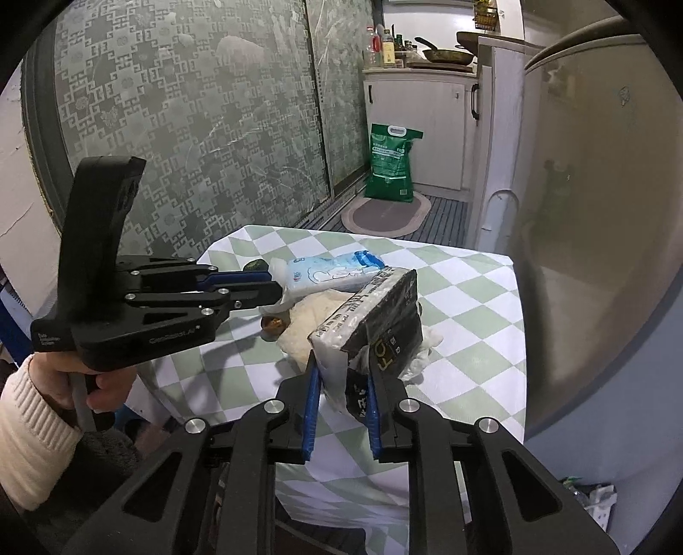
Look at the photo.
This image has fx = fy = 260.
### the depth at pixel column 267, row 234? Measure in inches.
Maybe 11.7in.

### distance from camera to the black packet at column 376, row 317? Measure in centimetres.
11.6cm.

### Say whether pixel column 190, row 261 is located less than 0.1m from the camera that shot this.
No.

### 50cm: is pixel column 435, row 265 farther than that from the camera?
No.

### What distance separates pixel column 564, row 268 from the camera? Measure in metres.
0.165m from the camera.

